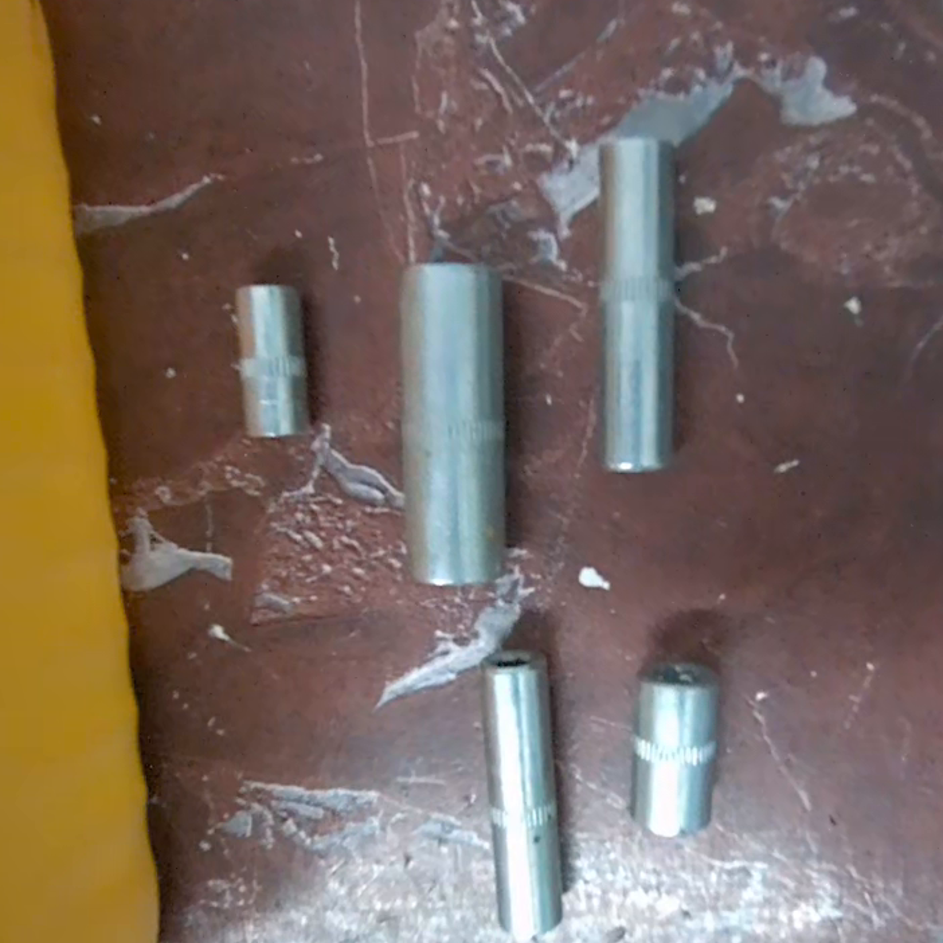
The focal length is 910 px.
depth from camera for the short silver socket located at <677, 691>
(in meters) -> The short silver socket located at <677, 691> sits about 0.148 m away.
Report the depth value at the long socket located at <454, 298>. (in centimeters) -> The long socket located at <454, 298> sits about 14.3 cm away.
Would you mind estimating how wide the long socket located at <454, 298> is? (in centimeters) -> roughly 1.6 cm
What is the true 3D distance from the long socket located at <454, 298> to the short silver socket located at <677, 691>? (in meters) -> 0.069 m or so.
